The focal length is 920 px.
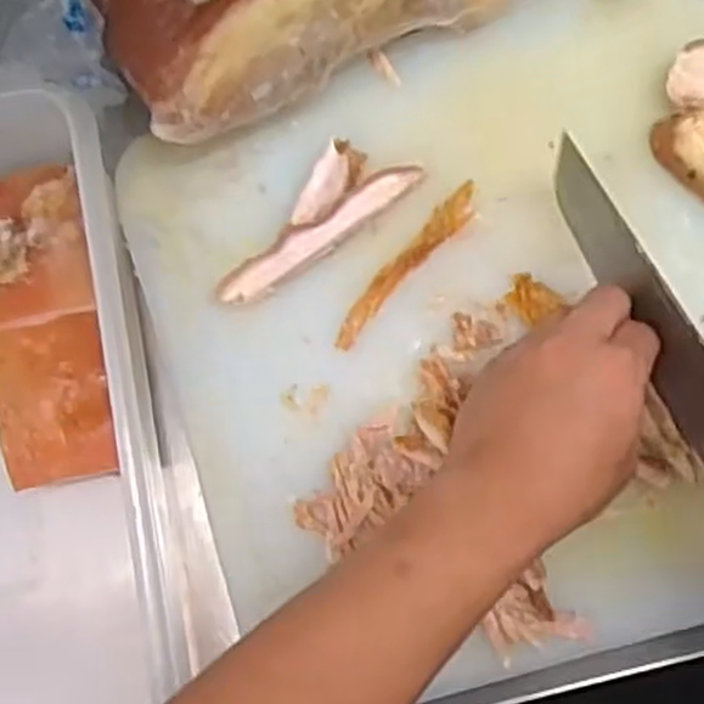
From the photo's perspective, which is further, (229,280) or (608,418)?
(229,280)

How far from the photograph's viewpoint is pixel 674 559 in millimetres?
485

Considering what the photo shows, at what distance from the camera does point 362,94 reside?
51.5 cm

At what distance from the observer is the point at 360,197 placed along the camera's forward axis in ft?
1.645

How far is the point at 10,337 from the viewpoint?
0.485 metres

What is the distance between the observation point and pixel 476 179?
1.688 feet

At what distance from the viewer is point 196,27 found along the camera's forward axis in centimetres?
45.9

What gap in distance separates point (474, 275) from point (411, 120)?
0.091 metres

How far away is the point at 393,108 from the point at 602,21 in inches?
4.65

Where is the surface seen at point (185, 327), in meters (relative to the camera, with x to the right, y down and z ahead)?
(-0.092, -0.013, 0.508)

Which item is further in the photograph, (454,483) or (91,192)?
(91,192)

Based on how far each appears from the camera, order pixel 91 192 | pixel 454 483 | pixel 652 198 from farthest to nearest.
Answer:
pixel 652 198, pixel 91 192, pixel 454 483

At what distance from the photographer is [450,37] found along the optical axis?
0.513 meters

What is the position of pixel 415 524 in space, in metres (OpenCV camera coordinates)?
(0.026, 0.073, 0.387)

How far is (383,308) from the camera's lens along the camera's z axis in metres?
0.506

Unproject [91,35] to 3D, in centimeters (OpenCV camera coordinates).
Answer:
(-14.2, -17.1, 51.1)

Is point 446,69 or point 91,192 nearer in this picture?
point 91,192

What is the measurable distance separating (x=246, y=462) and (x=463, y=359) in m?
0.129

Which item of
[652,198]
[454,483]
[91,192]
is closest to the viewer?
[454,483]

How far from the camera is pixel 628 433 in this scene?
403 millimetres

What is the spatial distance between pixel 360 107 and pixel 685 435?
0.242 m

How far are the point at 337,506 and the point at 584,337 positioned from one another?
156 mm

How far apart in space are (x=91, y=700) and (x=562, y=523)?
1.129 ft
